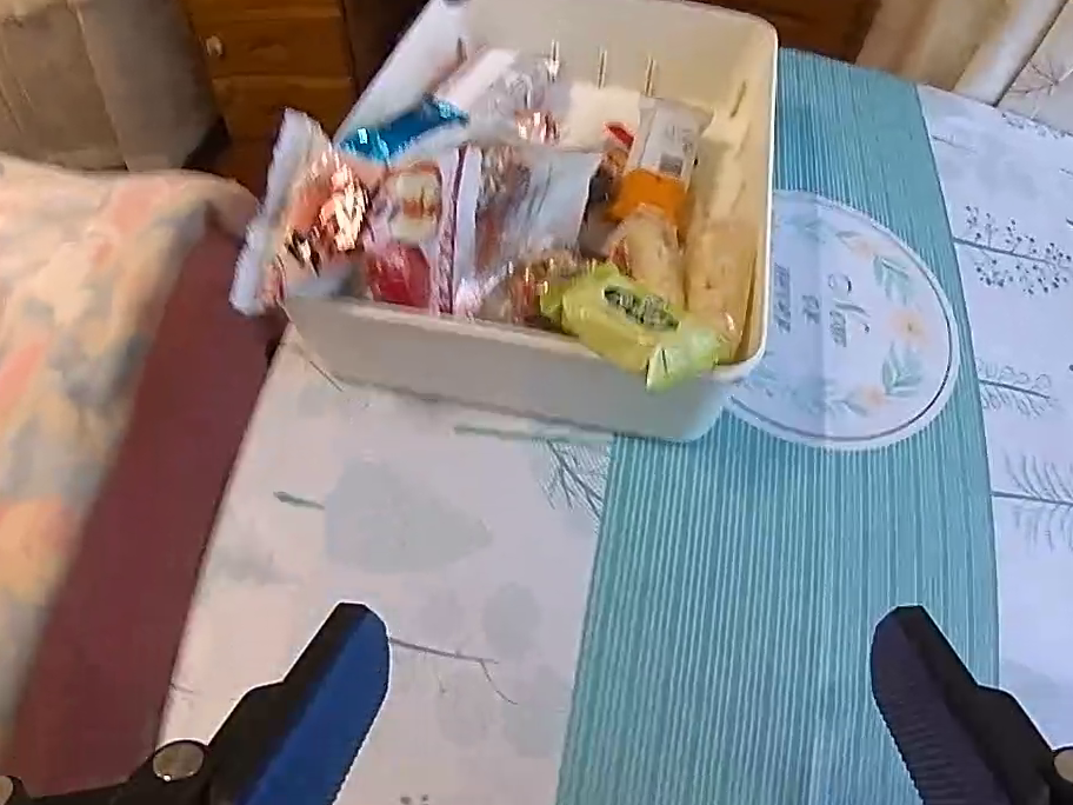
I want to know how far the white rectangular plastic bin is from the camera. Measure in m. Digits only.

0.493

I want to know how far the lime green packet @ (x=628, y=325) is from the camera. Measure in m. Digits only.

0.297

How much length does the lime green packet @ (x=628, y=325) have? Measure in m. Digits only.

0.071

